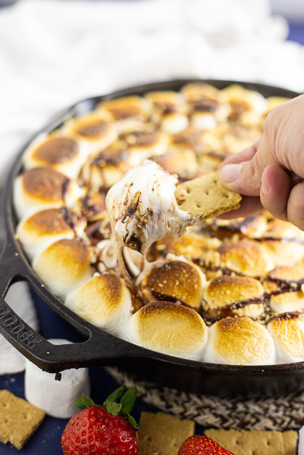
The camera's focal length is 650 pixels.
How far from the camera would you say the white marshmallow at pixel x=55, y=389 is? -> Roughly 29.9 cm
gripper aperture needed for the toasted marshmallow at pixel x=145, y=207? -> Roughly 3.6 cm
Give the true size of the golden brown marshmallow at pixel x=168, y=329 along its longest axis. -> Roughly 3.5 cm
How wide does the hand have to open to take the white marshmallow at pixel x=55, y=389? -> Roughly 3.0 cm
